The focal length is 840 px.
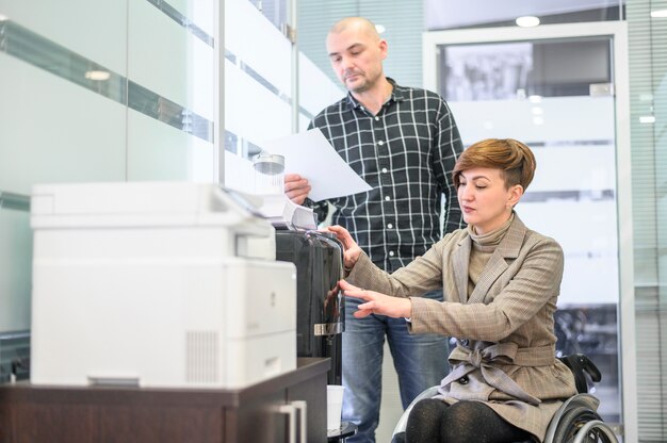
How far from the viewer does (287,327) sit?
1646 millimetres

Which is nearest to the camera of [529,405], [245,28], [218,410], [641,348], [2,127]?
[218,410]

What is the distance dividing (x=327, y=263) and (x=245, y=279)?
2.28 feet

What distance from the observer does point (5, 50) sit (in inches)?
63.5

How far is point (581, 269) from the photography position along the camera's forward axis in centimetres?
421

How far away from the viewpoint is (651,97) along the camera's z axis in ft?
13.5

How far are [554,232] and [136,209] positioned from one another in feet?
10.4

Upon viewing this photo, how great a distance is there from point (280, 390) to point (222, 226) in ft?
1.24

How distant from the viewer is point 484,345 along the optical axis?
2189 mm

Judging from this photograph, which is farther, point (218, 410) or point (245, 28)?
point (245, 28)

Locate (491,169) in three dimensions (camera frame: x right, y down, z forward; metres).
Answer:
(0.42, -0.14, 2.24)

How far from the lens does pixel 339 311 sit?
2186 millimetres

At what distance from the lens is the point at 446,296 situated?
91.2 inches

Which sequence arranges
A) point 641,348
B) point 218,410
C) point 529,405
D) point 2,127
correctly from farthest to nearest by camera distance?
point 641,348 > point 529,405 > point 2,127 > point 218,410

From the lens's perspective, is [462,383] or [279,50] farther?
[279,50]

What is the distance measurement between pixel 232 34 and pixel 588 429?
183 cm

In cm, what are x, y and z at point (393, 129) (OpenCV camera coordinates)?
(21, -32, 292)

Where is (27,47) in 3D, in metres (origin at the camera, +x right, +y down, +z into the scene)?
(-0.61, -0.35, 1.68)

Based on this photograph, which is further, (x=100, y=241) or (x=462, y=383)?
(x=462, y=383)

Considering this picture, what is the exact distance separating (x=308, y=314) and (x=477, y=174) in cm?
60

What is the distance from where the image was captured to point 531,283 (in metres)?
2.11

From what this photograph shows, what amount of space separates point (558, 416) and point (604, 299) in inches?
92.1

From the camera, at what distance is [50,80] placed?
5.73 feet
